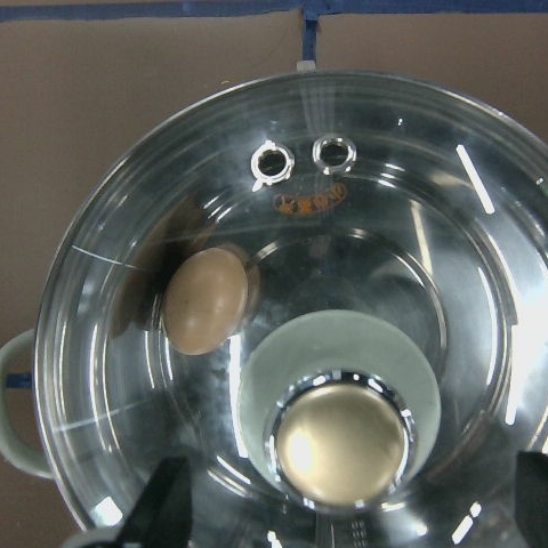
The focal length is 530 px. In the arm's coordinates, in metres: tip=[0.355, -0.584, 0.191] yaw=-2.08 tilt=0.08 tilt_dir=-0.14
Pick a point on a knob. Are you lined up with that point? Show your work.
Knob: at (343, 443)
Going straight down, the gripper lands at: (349, 468)
Offset right in the picture: about -0.002 m
Offset up in the picture: about 0.012 m
Picture right, in the arm's axes = (cos(yaw), sin(yaw)) = (cos(-2.08), sin(-2.08)) = (-0.487, -0.873)
Picture up, in the arm's axes = (-sin(yaw), cos(yaw)) = (0.873, -0.487)
Move = offset right * picture right + offset up * picture up = -0.002 * (-0.487, -0.873) + 0.012 * (0.873, -0.487) = (0.011, -0.004) m
New position = tip + move = (0.355, -0.584) + (0.011, -0.004) = (0.366, -0.588) m
Distance to move = sqrt(0.011^2 + (-0.004)^2) = 0.012 m
Lined up (within 0.02 m)? 0.012 < 0.02, so yes
